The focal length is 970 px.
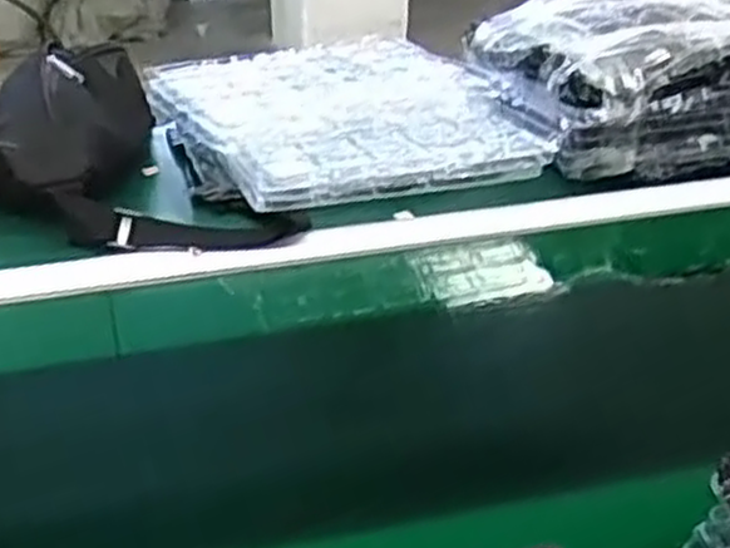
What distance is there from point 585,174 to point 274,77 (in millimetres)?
329

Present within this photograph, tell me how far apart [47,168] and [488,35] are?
1.666 feet

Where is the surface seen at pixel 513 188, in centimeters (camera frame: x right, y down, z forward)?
(13.6, -7.7, 91.2)

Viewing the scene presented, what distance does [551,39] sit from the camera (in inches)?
38.48

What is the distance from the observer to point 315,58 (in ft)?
3.592

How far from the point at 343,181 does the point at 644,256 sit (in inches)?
13.88

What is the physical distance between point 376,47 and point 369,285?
37.3 cm

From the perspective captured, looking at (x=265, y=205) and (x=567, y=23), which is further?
(x=567, y=23)

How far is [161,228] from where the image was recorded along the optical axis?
829 mm

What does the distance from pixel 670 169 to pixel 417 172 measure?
0.892 feet

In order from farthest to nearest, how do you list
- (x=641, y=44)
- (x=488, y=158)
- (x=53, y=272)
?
(x=641, y=44) > (x=488, y=158) > (x=53, y=272)

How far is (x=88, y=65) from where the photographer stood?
38.24 inches

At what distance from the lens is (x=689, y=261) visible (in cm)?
102.1

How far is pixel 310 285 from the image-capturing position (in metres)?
0.866

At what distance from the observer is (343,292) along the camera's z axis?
2.865ft

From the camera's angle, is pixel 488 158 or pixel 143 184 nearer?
pixel 488 158

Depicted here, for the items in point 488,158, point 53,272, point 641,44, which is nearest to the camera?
point 53,272

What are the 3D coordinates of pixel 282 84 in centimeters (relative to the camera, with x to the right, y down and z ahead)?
(-8.4, -19.0, 99.6)

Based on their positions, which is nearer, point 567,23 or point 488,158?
point 488,158

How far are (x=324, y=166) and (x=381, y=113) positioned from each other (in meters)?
0.132

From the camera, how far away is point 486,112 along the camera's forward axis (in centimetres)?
94.6

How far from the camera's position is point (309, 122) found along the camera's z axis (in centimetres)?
90.9

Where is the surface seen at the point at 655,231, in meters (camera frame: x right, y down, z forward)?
(0.288, -0.041, 0.991)
